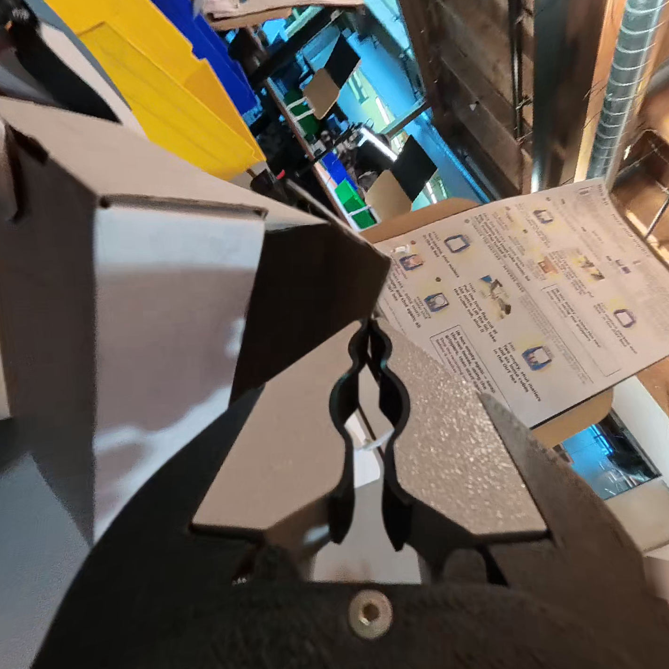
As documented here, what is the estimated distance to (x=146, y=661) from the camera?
0.046m

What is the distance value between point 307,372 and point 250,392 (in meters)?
0.016

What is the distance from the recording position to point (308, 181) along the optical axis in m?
2.556

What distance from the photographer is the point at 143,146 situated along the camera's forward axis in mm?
164

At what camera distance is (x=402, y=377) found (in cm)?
9.9

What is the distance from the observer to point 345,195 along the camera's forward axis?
2489mm

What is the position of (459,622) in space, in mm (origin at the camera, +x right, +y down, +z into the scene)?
(16, 37, 46)

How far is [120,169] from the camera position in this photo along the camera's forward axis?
122 millimetres

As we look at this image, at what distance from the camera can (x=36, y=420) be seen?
0.570 feet

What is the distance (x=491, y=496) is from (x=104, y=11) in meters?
0.749

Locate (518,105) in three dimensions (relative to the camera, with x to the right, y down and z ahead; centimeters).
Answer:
(243.4, -297.2, 484.0)

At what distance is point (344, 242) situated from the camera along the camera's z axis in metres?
0.147

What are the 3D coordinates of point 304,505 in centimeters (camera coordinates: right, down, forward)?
(-0.5, 3.1, 6.7)

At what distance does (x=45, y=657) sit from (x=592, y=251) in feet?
2.025

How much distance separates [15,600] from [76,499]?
0.065 metres

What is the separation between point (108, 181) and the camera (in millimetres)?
109
